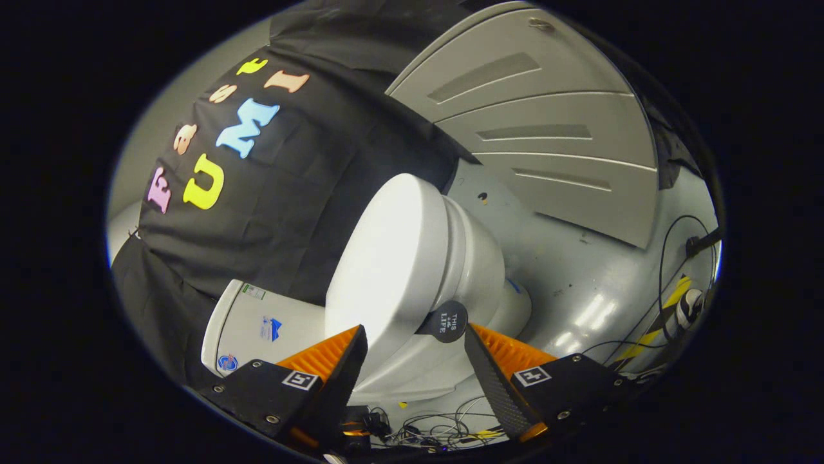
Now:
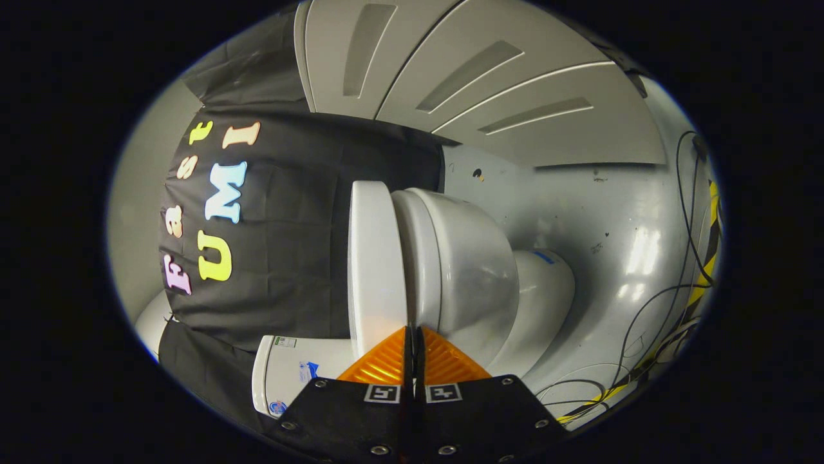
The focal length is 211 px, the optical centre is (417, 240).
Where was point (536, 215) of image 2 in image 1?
[517, 247]
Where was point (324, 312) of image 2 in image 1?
[291, 271]
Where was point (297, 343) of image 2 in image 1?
[265, 296]
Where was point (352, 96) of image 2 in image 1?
[433, 100]
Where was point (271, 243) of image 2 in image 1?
[267, 189]
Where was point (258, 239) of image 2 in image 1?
[256, 180]
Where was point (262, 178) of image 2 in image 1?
[287, 126]
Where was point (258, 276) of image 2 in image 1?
[240, 215]
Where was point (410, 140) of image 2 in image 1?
[433, 142]
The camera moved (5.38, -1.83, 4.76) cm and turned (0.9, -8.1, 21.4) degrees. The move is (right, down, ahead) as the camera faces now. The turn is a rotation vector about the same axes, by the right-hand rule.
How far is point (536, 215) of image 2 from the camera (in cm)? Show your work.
In image 1: (517, 247)
Lens distortion: too large to triangulate
Depth: about 45.9 cm
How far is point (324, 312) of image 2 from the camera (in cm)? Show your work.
In image 1: (291, 271)
Lens distortion: too large to triangulate
Depth: about 92.2 cm
